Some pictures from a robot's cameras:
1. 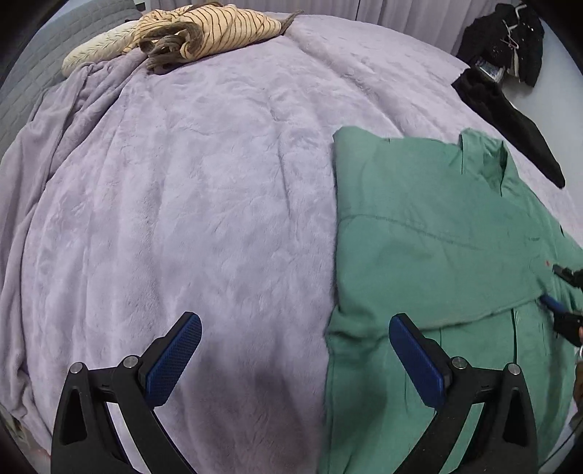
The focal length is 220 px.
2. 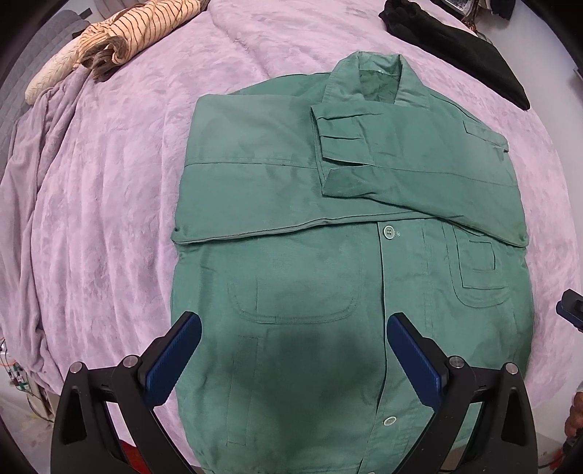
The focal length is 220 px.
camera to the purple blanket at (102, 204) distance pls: approximately 25.4 centimeters
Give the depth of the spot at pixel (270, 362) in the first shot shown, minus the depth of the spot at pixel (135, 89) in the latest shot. -14.9 centimeters
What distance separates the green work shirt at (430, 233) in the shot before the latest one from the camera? approximately 18.9 centimeters
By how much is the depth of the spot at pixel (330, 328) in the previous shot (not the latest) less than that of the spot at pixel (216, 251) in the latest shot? 7.0 centimeters
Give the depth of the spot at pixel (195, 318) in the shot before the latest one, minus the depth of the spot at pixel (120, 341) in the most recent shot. -11.1 centimeters
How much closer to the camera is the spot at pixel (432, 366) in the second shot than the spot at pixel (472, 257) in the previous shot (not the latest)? 12.2 centimeters
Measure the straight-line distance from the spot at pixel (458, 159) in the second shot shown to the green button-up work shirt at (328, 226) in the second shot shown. approximately 22.5 centimeters
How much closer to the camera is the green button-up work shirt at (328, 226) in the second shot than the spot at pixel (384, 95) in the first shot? 5.0 centimeters
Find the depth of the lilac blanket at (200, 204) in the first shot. approximately 20.5 centimeters
